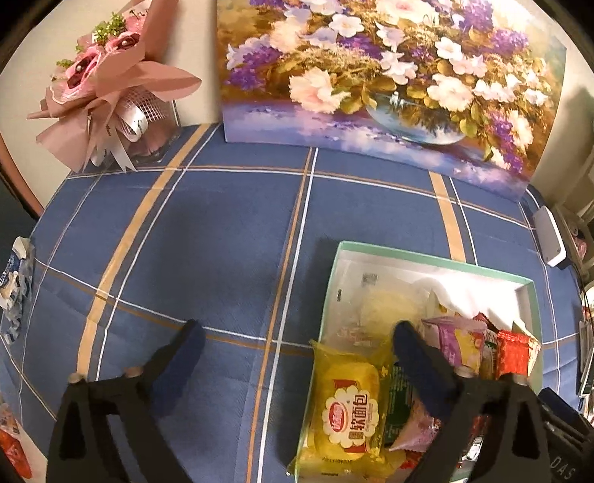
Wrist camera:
**Question:** Camera distance of the yellow bread pack seen at (347, 410) (millimetres)? Reply in plain English.
**Answer:** 113 mm, roughly.

**Question:** ok so the point at (170, 91) and the point at (327, 173), which one is further away from the camera in this shot
Reply in plain English.
**Answer:** The point at (327, 173) is more distant.

**Question:** What is the depth value of the flower painting seen at (374, 71) (millimetres)? Reply in plain English.
**Answer:** The camera is 250 mm from the flower painting seen at (374, 71).

**Question:** Range to the point at (380, 230) (millimetres)? Reply in plain English.
**Answer:** Roughly 267 mm.

**Question:** Can you estimate how far the flower painting seen at (374, 71) is from the yellow bread pack seen at (347, 410) (millimetres)? Reply in plain English.
**Answer:** The distance is about 376 mm.

**Question:** How far away does the point at (294, 268) sit from the point where this was shot (millimetres)? Reply in plain English.
**Answer:** I'd say 239 mm.

**Question:** Checking: how far is the point at (210, 240) from my camera right now (millimetres)? Reply in plain English.
**Answer:** Depth: 258 mm.

**Question:** What depth does the camera see the point at (426, 95) at (millimetres)? Reply in plain English.
**Answer:** Approximately 254 mm.

